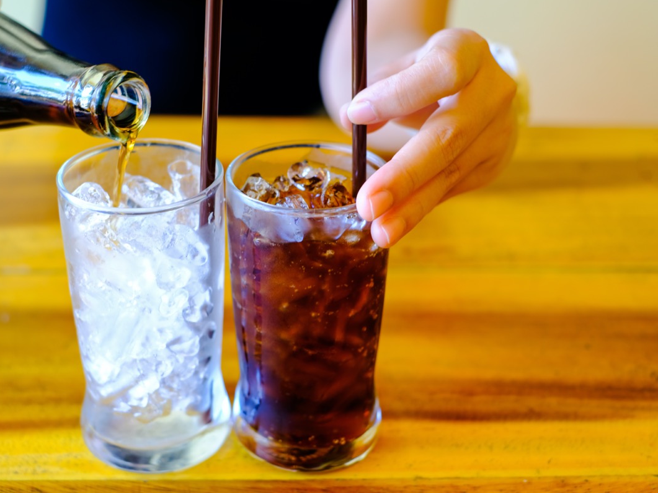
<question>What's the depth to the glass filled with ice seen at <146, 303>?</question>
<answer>Around 48.9 cm</answer>
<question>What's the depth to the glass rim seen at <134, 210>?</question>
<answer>Around 46.7 cm</answer>
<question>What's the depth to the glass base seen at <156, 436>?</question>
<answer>Around 51.3 cm</answer>
